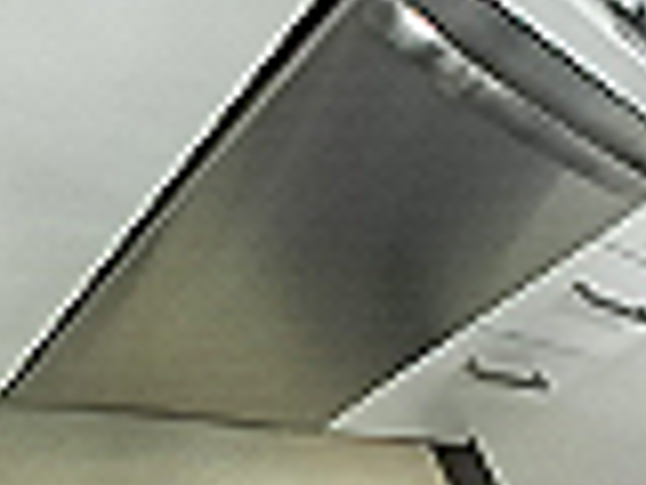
the spot at pixel (20, 424)-the spot at pixel (585, 432) closer to camera: The spot at pixel (20, 424).
the spot at pixel (496, 109)-the spot at pixel (536, 278) closer to camera: The spot at pixel (496, 109).
the spot at pixel (520, 400)-the spot at pixel (633, 101) closer to camera: The spot at pixel (633, 101).
the spot at pixel (109, 424) z-depth: 114.4 cm.
